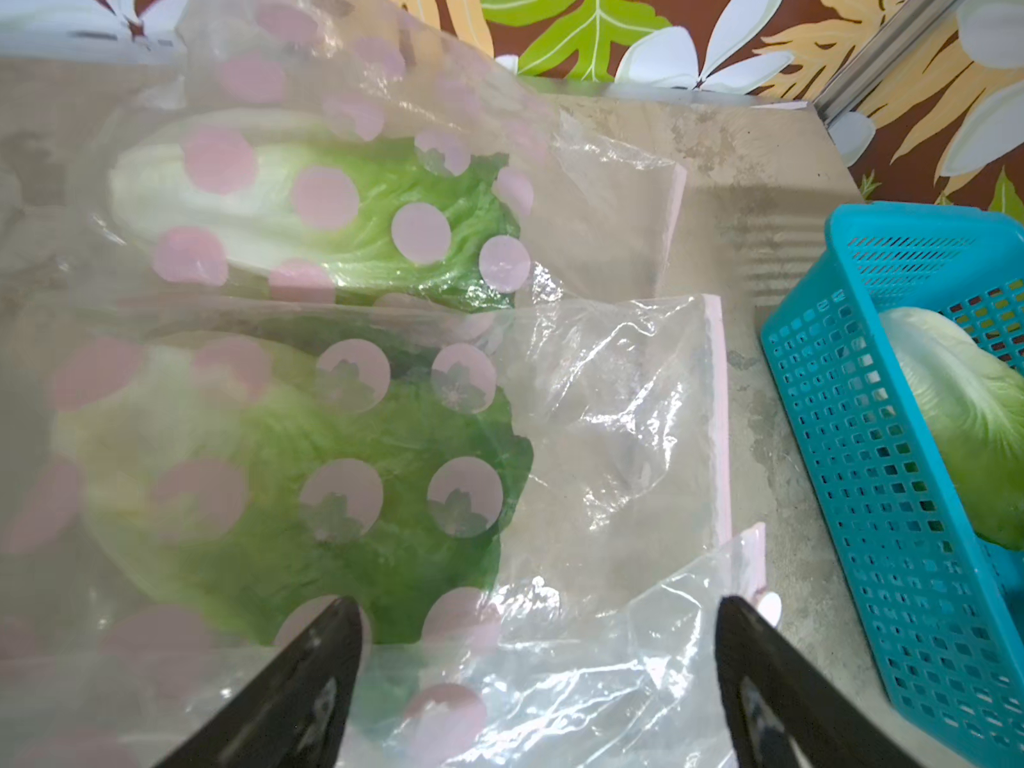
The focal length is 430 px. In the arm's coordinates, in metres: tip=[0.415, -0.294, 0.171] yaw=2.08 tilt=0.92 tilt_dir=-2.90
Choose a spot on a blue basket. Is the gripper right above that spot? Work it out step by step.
Blue basket: pixel (1014, 641)
Spot straight below the gripper: (488, 606)
Error right in the picture ≈ 0.263 m
Error up in the picture ≈ -0.019 m
Picture right, in the arm's axes = (cos(yaw), sin(yaw)) = (cos(2.08), sin(2.08)) = (-0.487, 0.873)
Picture up, in the arm's axes = (-sin(yaw), cos(yaw)) = (-0.873, -0.487)
Move = error right * picture right + error up * picture up = 0.263 * (-0.487, 0.873) + (-0.019) * (-0.873, -0.487) = (-0.111, 0.239) m
New position = tip + move = (0.415, -0.294) + (-0.111, 0.239) = (0.304, -0.055) m
Distance to move = sqrt((-0.111)^2 + 0.239^2) = 0.264 m
Lined up (within 0.02 m)? 0.264 >= 0.02, so no
